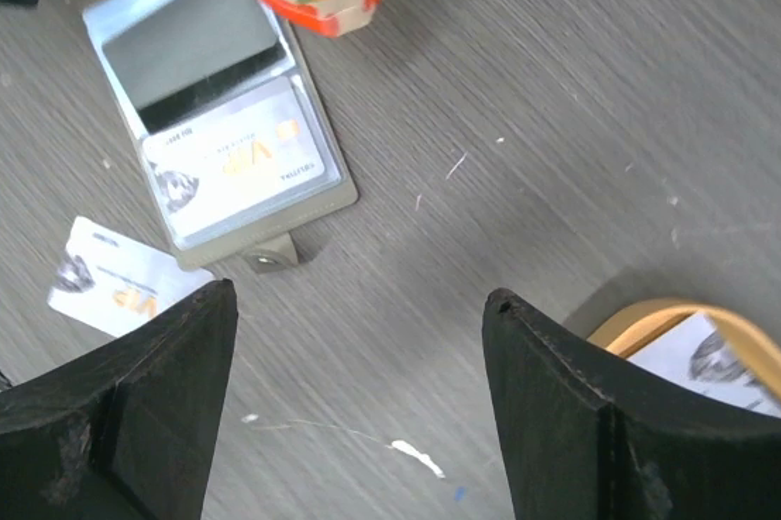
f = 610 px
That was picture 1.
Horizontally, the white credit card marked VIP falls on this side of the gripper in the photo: left
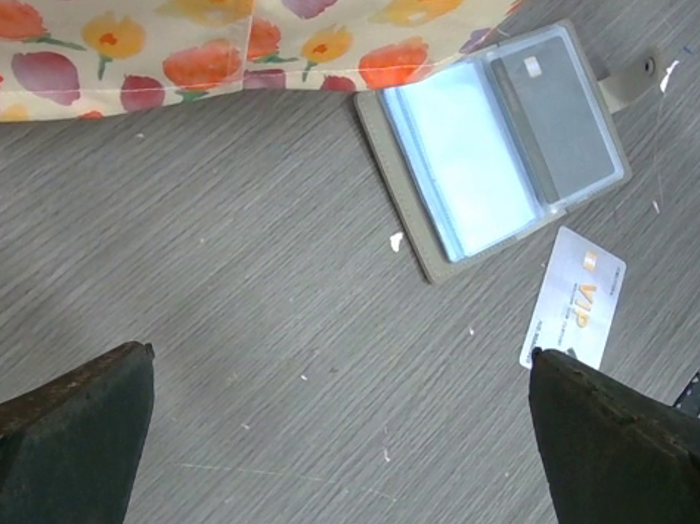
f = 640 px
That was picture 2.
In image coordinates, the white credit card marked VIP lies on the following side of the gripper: right.
